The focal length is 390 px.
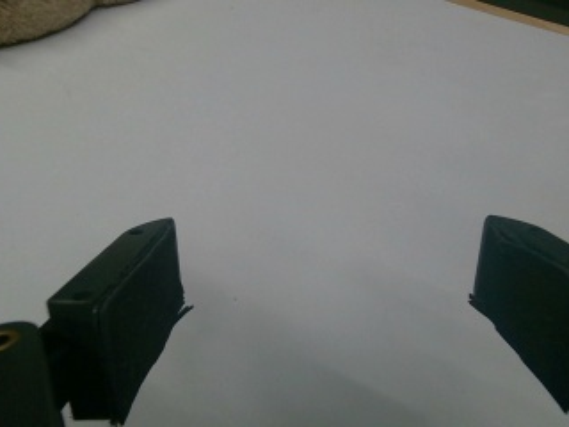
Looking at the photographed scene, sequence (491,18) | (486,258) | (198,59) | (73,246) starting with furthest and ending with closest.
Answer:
(491,18)
(198,59)
(73,246)
(486,258)

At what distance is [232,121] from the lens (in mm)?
208

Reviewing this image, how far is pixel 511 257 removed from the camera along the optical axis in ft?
0.264

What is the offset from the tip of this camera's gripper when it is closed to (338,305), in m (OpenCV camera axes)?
(0.009, 0.026, 0.032)

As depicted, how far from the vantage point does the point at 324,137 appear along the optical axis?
0.686 feet

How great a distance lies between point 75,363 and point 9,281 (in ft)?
0.302

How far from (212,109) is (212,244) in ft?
0.300

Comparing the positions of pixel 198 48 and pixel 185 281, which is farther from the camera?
pixel 198 48

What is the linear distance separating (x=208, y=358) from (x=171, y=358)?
12 millimetres

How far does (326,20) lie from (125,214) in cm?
23.9

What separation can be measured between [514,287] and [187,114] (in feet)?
0.576

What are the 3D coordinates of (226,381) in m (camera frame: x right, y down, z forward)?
(-0.018, 0.053, 0.121)

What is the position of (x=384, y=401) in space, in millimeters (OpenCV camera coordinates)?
(32, 61, 123)

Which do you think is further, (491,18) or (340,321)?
(491,18)

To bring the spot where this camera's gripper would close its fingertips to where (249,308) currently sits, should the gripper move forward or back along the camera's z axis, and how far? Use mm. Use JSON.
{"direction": "forward", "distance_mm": 26}

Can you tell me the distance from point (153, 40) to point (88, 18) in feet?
0.166

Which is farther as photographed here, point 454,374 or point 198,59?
point 198,59

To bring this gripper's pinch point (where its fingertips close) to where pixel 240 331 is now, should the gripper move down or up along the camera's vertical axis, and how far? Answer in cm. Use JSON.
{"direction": "down", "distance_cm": 3.2}

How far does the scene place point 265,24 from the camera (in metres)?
0.292

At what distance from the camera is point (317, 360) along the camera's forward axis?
12.9 cm

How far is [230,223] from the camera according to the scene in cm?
16.3

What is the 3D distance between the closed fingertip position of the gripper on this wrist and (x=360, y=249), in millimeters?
55

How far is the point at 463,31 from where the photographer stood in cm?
33.8

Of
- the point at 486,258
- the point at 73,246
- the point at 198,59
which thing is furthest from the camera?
the point at 198,59

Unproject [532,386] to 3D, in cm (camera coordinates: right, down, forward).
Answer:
(8.7, 6.1, 13.2)

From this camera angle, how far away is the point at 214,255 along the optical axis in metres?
0.151

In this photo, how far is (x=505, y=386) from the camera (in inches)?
5.17
